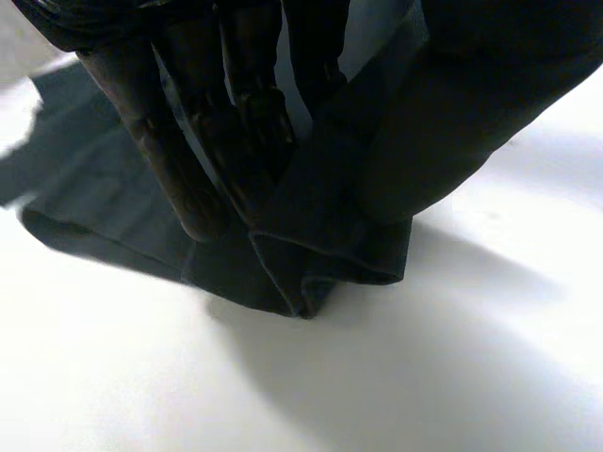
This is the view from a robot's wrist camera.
**Give me the depth of the spot at column 535, row 395.
[A] 105 millimetres [B] 57 millimetres [C] 196 millimetres**
[C]

**The spot at column 60, row 407 — depth?
[A] 475 millimetres [B] 236 millimetres**
[B]

**Along the viewing direction, how far away is the spot at column 410, row 361?
[A] 107 millimetres [B] 439 millimetres [C] 217 millimetres**
[C]

**Would you say the spot at column 534, row 147 lies more than 120 millimetres from where the camera is?
[A] No [B] Yes**
[B]

**Find the distance between the spot at column 503, row 356 and the camera.
[A] 209 millimetres [B] 97 millimetres**
[A]

**What depth does the camera see the spot at column 19, row 67 at?
[A] 347 millimetres [B] 619 millimetres [C] 195 millimetres [D] 109 millimetres**
[B]

